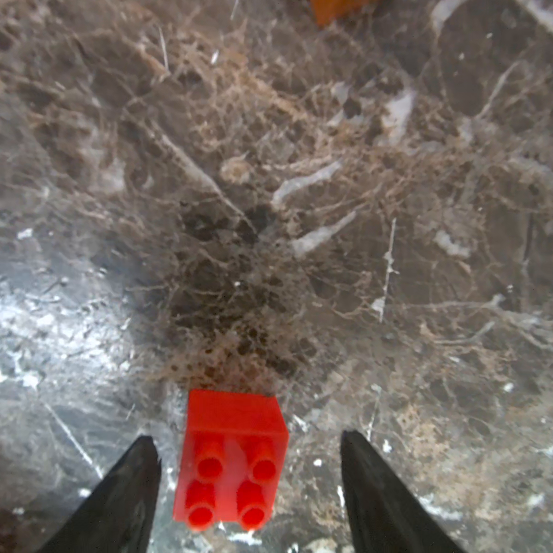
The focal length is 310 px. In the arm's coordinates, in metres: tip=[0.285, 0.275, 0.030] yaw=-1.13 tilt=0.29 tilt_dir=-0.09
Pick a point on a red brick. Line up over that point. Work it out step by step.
Red brick: at (232, 455)
Spot straight below the gripper: (251, 452)
Error right in the image ~ -0.006 m
Error up in the image ~ 0.001 m
Image right, in the arm's axes = (cos(yaw), sin(yaw)) = (cos(-1.13), sin(-1.13)) = (0.427, -0.904)
Image up, in the arm's axes = (-sin(yaw), cos(yaw)) = (0.904, 0.427)
Move = error right * image right + error up * image up = -0.006 * (0.427, -0.904) + 0.001 * (0.904, 0.427) = (-0.002, 0.006) m
Target = tip + move = (0.285, 0.275) + (-0.002, 0.006) = (0.283, 0.281) m
Distance to move = sqrt((-0.002)**2 + 0.006**2) = 0.006 m
Lined up before the move (within 0.02 m)? 0.006 < 0.02, so yes
